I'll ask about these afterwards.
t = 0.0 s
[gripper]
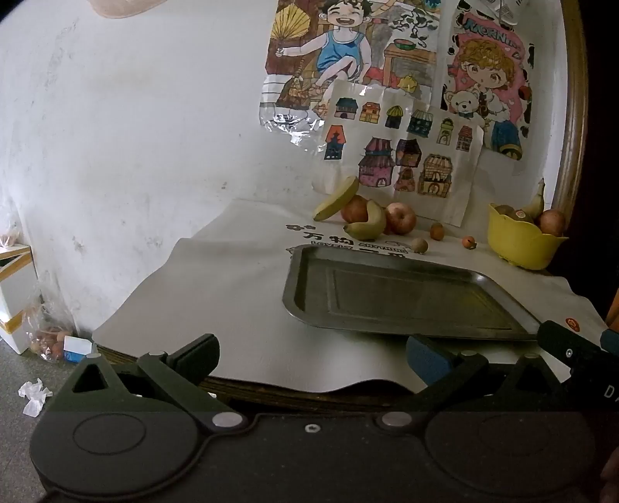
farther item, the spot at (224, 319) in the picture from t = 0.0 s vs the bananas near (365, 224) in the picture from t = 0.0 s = bananas near (365, 224) in the picture from t = 0.0 s
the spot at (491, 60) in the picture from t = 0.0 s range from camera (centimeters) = 46.5
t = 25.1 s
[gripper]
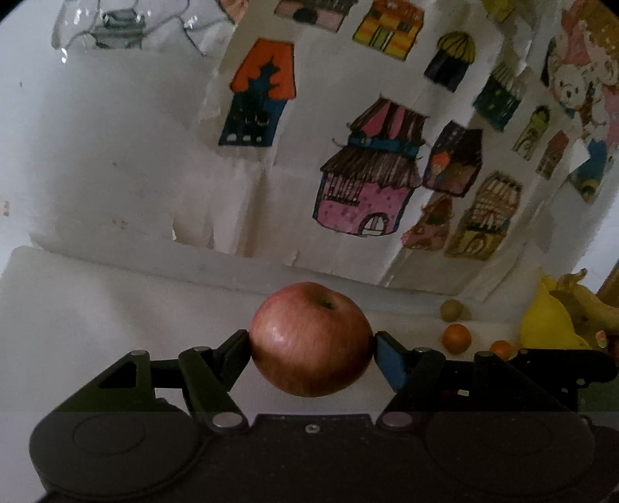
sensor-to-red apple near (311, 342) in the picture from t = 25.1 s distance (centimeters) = 12.8
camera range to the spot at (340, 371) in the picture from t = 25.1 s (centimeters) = 12.8
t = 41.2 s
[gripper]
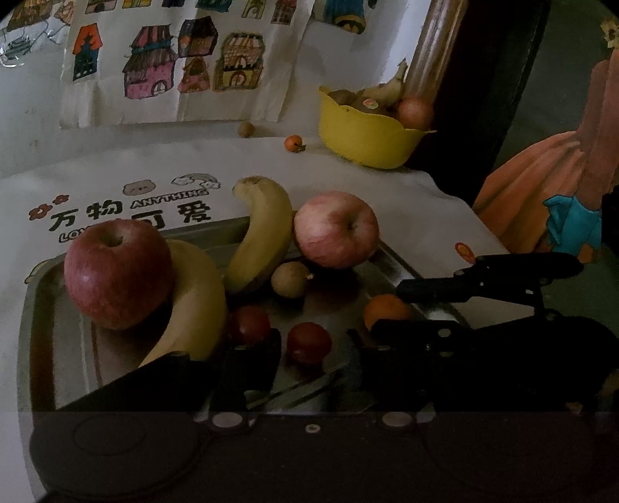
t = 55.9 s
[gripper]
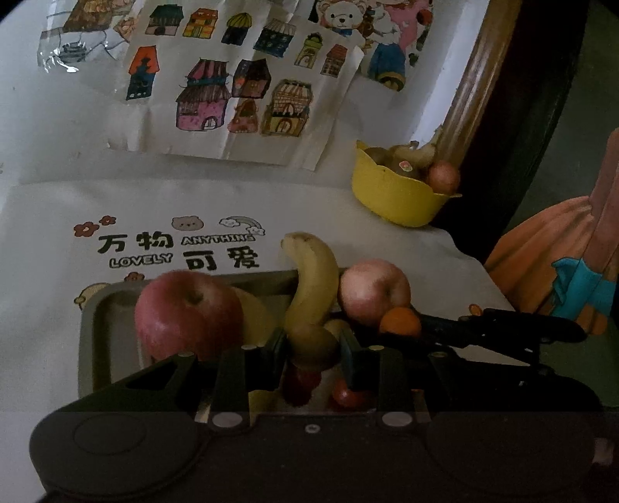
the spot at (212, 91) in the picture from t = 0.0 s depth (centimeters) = 54.8
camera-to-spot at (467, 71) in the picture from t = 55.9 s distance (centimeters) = 50.8
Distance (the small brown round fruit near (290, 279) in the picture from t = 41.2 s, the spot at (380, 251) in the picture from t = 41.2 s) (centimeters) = 10.4
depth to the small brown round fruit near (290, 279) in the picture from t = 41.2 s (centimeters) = 20.1
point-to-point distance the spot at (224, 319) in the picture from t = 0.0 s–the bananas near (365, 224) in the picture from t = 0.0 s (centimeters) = 32.5
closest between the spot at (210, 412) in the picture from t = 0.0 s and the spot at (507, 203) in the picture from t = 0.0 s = spot at (210, 412) in the picture from t = 0.0 s
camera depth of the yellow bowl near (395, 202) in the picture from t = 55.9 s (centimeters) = 50.8
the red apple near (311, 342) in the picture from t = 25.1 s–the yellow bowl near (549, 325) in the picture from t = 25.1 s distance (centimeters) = 32.0
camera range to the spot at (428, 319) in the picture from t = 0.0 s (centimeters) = 28.9
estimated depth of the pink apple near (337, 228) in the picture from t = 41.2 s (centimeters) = 21.2
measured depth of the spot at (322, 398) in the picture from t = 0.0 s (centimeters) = 18.9
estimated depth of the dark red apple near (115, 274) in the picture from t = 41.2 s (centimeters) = 12.8
